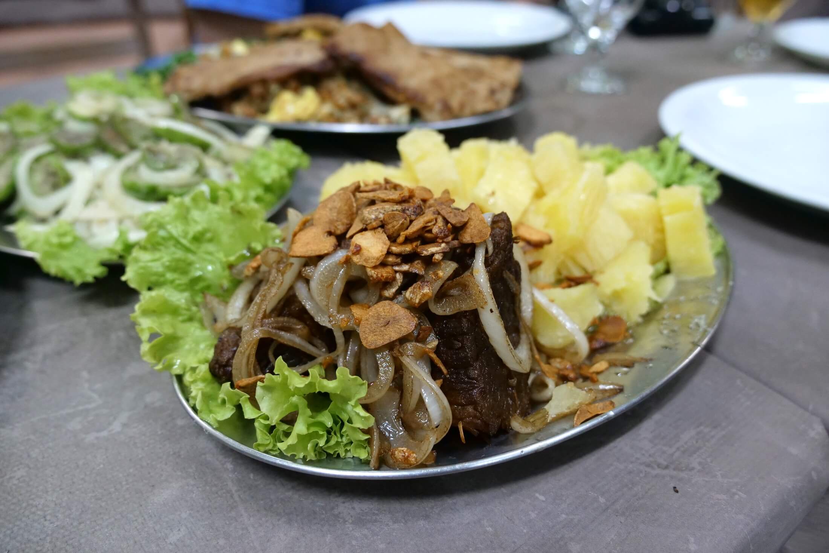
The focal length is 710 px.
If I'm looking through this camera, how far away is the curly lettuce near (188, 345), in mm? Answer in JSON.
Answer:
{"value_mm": 394}
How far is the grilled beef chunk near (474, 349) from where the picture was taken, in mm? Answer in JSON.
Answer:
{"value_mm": 358}
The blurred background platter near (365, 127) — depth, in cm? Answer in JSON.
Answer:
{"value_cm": 67.5}
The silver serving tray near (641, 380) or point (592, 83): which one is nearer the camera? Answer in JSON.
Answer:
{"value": "silver serving tray near (641, 380)"}
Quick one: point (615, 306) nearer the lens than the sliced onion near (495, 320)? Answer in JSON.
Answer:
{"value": false}
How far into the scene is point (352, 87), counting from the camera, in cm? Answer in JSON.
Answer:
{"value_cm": 77.0}
